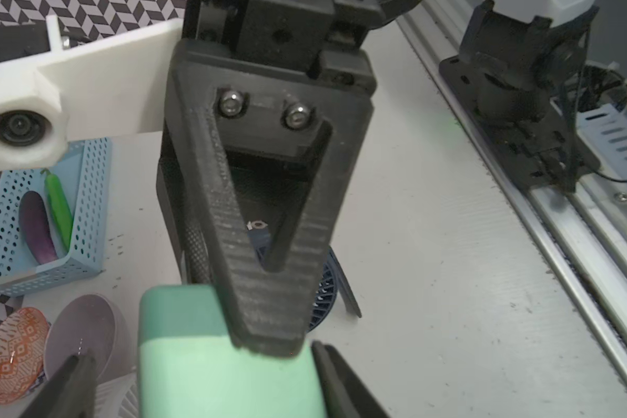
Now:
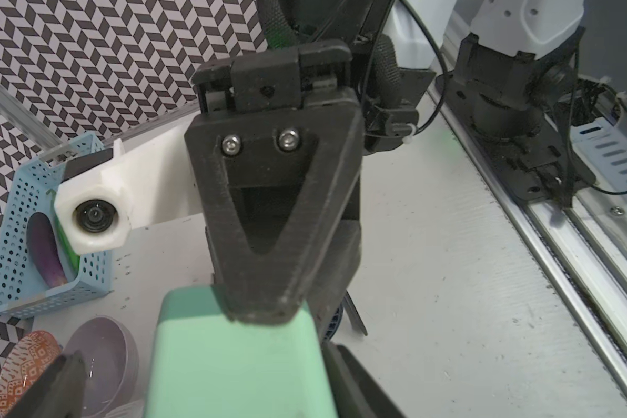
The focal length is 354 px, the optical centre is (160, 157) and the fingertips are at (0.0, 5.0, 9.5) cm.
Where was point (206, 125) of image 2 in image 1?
[198, 59]
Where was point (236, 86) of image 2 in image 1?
[249, 17]
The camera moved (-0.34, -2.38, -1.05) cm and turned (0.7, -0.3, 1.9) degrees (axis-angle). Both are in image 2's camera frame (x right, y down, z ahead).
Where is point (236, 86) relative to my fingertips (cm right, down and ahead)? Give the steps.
Same point in image 1: (249, 17)
Lens distortion: small
Without the rotation = (249, 17) rotated by (-0.7, 0.3, -1.9) degrees = (246, 19)
Disparity in y = 19 - 86 = -67 px
Pixels from centre = 19 - 157 = -138 px
Depth = (focal length * move down - pixels from centre * move ahead) / disparity = (354 * (-2.38) - (-138) * (-1.05)) / (-67) = (-842.52 - 144.9) / (-67) = -987.42 / (-67) = 14.7 cm
Right of the camera ≈ 3.2 cm
Down from the camera ≈ -2.8 cm
Offset = (right, down, depth) - fingertips = (3.2, -2.8, 14.7) - (0.0, 5.0, 9.5) = (3.2, -7.8, 5.2) cm
Would closing now pinch that exact spot? no
